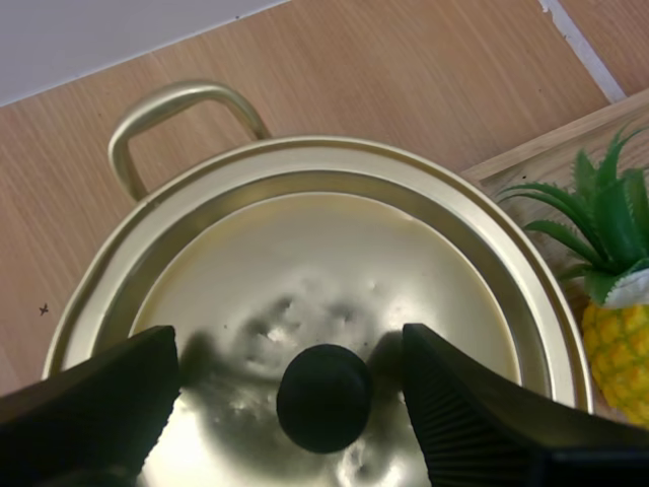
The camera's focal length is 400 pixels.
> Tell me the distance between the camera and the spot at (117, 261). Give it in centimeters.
Approximately 12.6 cm.
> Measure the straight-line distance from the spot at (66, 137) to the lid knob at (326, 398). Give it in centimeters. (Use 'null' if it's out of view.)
Approximately 20.5 cm.
